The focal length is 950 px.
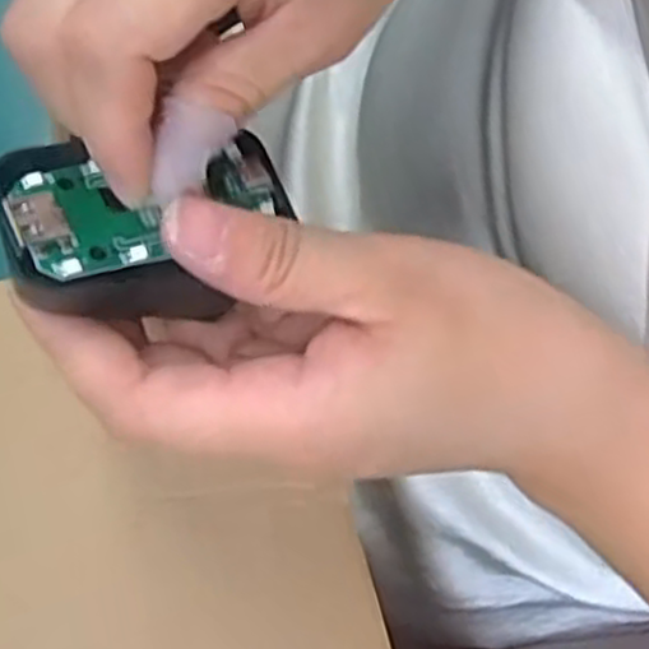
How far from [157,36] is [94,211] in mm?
49

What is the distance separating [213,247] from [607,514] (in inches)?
4.52

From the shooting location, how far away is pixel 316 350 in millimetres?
212

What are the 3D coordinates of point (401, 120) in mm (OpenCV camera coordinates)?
(30, -80, 367)

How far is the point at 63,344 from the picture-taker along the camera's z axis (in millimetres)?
214

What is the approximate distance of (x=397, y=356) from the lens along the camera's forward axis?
203 millimetres

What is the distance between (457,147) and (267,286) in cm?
17.2

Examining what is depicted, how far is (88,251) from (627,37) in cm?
18.5

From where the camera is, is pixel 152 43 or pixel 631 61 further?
pixel 631 61

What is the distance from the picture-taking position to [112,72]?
18.3cm

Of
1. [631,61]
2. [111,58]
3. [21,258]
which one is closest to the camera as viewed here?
[111,58]

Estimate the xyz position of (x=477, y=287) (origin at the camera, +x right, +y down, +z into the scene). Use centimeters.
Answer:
(3.3, -0.9, 21.0)

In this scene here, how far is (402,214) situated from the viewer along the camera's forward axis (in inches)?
14.22

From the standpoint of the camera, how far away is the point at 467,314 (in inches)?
8.12

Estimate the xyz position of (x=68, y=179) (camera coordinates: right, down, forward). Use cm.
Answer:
(-6.0, -3.4, 21.8)

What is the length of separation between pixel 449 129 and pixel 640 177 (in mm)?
87

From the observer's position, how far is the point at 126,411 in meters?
0.21

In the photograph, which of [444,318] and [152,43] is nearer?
[152,43]

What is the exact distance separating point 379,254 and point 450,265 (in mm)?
16

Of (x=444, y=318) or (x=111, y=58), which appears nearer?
(x=111, y=58)

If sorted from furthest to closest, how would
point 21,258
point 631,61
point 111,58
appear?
point 631,61
point 21,258
point 111,58

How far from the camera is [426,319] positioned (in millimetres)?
205

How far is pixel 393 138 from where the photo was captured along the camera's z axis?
14.42 inches
